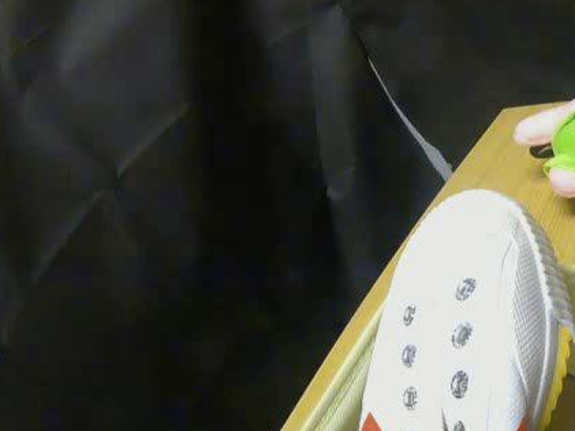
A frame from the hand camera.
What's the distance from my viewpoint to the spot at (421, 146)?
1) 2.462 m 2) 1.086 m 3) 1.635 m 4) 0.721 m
2)
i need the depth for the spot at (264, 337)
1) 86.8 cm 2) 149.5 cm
1)
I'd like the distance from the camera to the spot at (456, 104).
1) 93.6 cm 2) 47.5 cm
1)
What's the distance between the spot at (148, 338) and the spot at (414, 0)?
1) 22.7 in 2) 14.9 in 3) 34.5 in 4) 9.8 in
3)
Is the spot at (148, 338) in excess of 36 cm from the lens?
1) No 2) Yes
2)
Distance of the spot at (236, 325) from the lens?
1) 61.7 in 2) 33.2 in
2)
